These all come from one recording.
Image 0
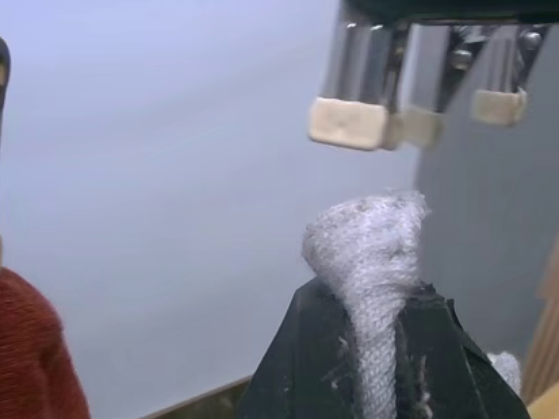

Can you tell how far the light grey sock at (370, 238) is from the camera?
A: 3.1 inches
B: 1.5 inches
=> A
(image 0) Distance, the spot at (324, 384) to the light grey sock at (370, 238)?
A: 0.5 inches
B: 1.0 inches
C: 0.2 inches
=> B
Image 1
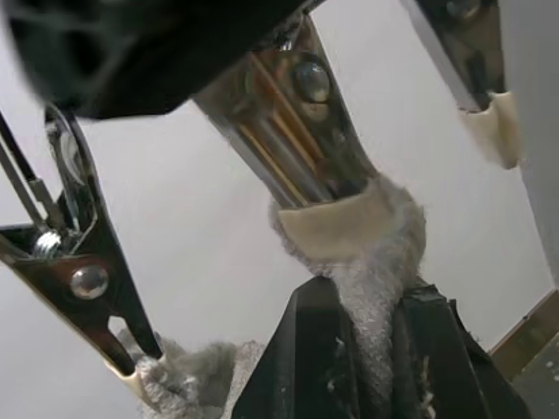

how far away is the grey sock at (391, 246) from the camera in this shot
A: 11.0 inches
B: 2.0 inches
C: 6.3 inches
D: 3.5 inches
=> D
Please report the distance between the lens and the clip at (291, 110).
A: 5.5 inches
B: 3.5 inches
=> B
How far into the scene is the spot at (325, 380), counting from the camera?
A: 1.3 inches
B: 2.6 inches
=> B
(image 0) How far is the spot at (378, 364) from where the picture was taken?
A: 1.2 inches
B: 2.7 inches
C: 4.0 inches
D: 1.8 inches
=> B
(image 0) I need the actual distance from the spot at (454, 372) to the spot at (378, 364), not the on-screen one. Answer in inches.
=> 0.4 inches
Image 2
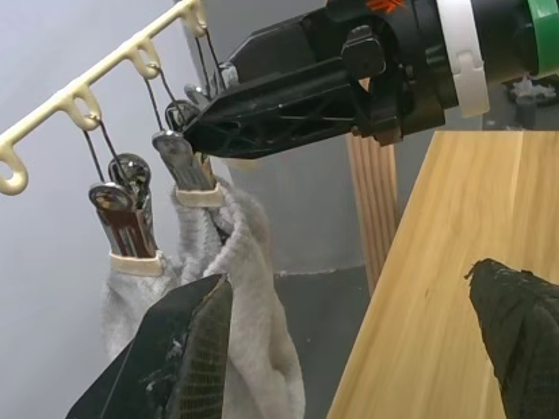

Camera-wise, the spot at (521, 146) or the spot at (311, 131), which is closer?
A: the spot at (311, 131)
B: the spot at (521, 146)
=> A
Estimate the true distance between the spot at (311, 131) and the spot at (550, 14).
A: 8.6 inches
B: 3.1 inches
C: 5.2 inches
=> B
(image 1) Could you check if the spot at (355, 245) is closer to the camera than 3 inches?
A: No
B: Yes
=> A
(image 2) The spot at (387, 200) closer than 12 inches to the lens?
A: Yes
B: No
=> B
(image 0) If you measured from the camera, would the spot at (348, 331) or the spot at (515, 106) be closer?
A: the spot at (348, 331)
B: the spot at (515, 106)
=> A
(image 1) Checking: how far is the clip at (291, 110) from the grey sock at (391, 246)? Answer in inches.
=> 1.1 inches
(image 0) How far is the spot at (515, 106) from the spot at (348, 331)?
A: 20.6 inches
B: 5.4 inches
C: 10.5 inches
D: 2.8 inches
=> B
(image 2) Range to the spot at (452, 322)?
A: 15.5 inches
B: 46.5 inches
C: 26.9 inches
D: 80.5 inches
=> A
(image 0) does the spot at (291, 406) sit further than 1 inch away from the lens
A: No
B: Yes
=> B
